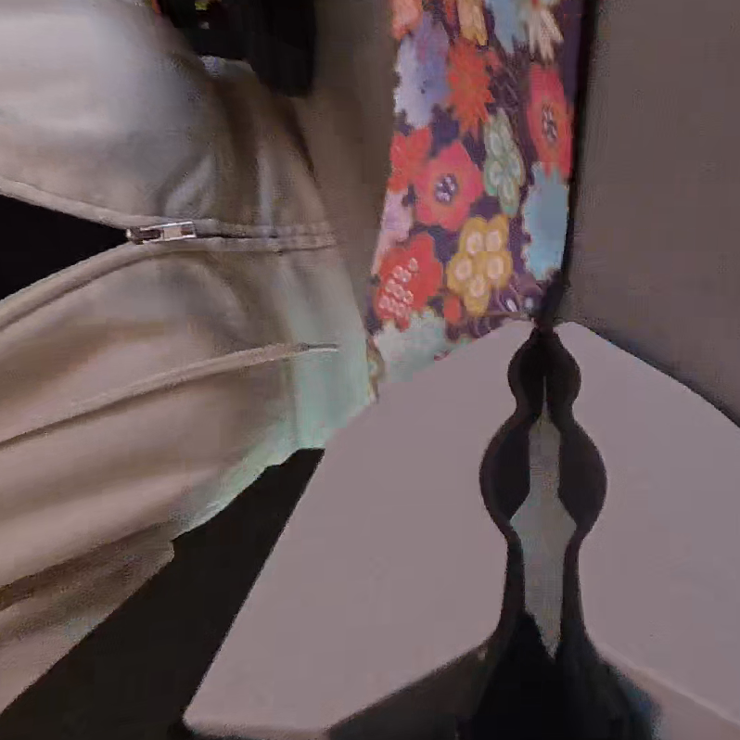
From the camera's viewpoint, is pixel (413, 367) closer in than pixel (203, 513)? yes
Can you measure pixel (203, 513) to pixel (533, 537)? roughly 0.261 m
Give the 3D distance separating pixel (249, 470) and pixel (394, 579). approx 0.364 m
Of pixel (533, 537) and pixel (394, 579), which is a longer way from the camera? Pixel (533, 537), it's more distant.
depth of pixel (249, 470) Looks like 0.437 m.
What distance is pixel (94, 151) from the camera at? About 0.386 m from the camera.
